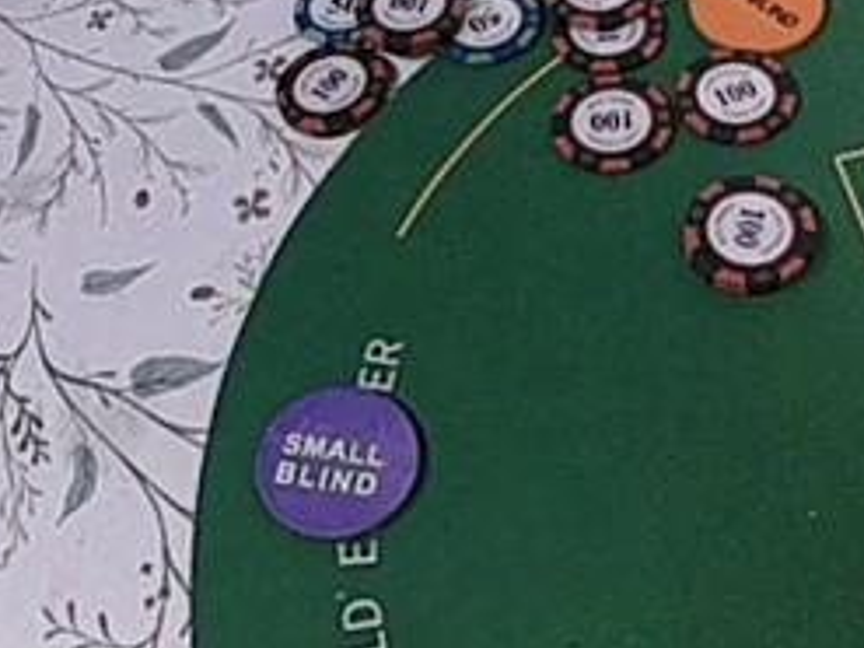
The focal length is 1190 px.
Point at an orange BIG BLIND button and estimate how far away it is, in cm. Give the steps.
Pixel: (753, 1)
Opposite edges: (690, 5), (827, 5)
Span in the image = 827 − 690 = 137 px
Actual span ≈ 4.9 cm
Depth = focal length × actual span ÷ span in the image = 1190 × 4.9 ÷ 137 = 42.6 cm
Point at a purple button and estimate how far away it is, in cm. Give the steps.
Pixel: (341, 453)
Opposite edges: (257, 464), (421, 464)
Span in the image = 421 − 257 = 164 px
Actual span ≈ 4.7 cm
Depth = focal length × actual span ÷ span in the image = 1190 × 4.7 ÷ 164 = 34.1 cm
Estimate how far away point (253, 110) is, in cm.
42.6
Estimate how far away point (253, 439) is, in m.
0.341
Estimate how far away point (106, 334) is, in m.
0.376
